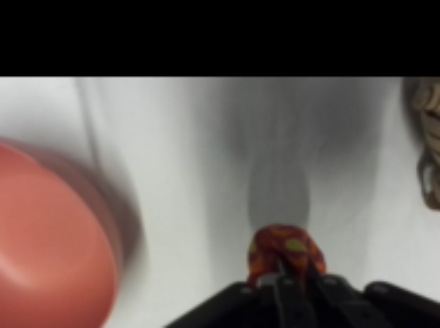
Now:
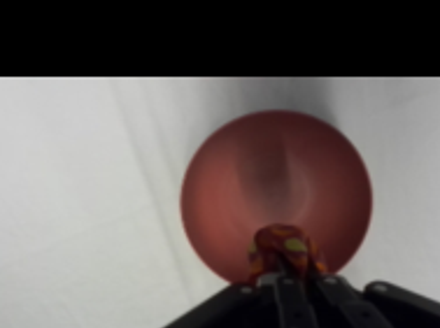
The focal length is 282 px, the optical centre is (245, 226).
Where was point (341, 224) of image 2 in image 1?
[111, 283]
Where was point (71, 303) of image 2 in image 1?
out of view
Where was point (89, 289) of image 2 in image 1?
out of view
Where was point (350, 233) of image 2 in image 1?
[109, 300]
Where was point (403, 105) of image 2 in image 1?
[204, 151]
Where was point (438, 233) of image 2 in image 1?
hidden
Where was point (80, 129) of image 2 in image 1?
out of view
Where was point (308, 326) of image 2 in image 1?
on the gripper
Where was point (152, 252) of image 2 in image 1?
out of view
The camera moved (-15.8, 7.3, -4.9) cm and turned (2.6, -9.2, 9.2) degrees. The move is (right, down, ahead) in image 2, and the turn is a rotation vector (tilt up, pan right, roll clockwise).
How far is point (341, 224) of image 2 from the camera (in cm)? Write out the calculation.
Match in image 1: (111, 283)
Lens distortion: small
Corrected for the turn = (111, 283) rotated by (-2.6, 9.2, -9.2) degrees = (173, 309)
Shift in x = 173 - 341 = -168 px
Pixels from centre = 173 - 245 = -72 px
Depth = (focal length · move right - pixels from centre · move ahead) / shift = (282 · (-15.8) - (-72) · (-4.9)) / (-168) = (-4455.6 - 352.8) / (-168) = -4808.4 / (-168) = 28.6 cm
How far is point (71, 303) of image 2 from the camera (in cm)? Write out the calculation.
Match in image 1: out of view, so can't triangulate
Depth by eye ≈ 38.3 cm
